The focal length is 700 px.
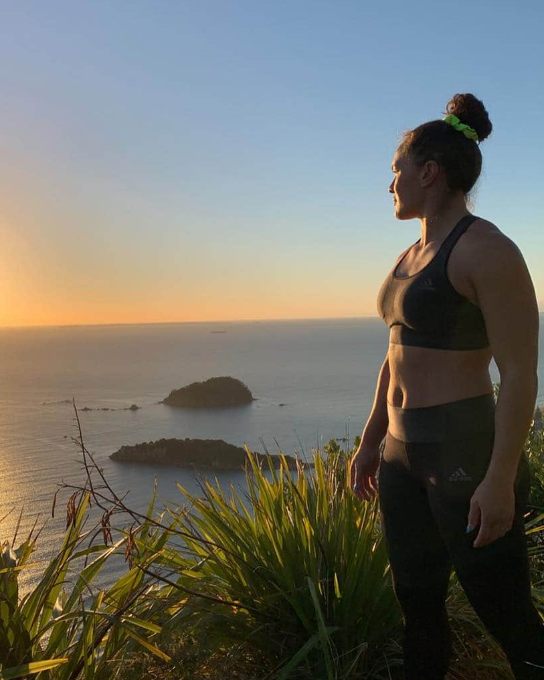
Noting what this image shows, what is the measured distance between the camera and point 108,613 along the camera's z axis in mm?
1905

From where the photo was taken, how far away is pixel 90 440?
23.3 m

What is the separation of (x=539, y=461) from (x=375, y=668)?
180cm

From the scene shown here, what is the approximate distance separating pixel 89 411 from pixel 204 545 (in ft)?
99.4

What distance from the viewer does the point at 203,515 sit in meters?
2.65

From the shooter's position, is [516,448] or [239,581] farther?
[239,581]

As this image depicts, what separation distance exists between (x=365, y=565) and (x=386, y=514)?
52cm

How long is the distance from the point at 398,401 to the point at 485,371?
10.2 inches

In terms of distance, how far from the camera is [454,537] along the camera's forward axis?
1.80 meters

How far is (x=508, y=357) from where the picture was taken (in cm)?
165

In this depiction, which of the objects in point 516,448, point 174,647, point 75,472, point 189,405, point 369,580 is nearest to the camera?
point 516,448

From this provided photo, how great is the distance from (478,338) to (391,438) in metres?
0.42

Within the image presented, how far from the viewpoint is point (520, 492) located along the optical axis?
1.80 meters

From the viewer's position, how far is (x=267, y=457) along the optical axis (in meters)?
3.11

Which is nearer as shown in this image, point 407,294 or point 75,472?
point 407,294

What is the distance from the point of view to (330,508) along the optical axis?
268 cm

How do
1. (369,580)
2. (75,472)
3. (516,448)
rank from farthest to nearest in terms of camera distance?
(75,472) > (369,580) > (516,448)

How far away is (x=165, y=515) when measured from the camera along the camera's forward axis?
294 centimetres

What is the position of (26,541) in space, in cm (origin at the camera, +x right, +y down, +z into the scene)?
(-76, 63, 212)

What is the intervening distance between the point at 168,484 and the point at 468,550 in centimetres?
1405

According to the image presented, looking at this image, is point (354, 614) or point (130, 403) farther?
point (130, 403)

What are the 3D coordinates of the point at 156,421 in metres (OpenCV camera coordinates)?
(-4.76, 3.40, 28.69)

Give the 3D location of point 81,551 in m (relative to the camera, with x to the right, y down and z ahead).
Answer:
(-0.59, 0.65, 2.11)
